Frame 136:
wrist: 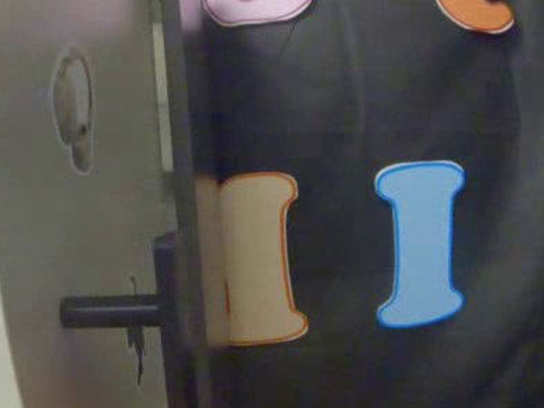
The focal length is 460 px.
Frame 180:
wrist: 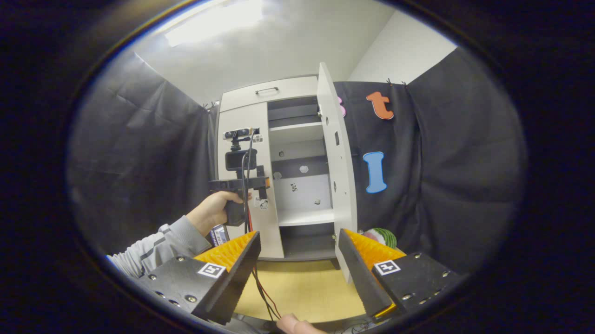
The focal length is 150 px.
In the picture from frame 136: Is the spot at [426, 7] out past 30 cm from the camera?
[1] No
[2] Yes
[2]
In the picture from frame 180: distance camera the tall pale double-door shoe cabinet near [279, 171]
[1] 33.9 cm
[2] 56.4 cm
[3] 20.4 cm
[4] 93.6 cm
[4]
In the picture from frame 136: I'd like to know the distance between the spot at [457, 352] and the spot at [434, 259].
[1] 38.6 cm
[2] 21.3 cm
[2]
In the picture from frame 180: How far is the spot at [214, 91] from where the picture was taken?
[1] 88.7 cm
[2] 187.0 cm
[2]
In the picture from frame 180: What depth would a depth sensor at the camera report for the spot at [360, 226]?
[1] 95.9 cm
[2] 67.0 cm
[1]
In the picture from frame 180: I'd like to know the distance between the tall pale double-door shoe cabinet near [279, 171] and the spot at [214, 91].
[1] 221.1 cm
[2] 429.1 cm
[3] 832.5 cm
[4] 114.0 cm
[1]
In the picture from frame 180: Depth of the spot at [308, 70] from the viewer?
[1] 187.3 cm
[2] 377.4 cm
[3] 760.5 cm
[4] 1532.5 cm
[1]
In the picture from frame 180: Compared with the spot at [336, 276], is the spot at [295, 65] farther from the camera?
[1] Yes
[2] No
[1]
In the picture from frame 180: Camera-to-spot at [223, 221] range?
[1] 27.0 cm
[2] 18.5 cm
[1]
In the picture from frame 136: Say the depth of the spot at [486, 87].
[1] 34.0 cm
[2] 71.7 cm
[2]
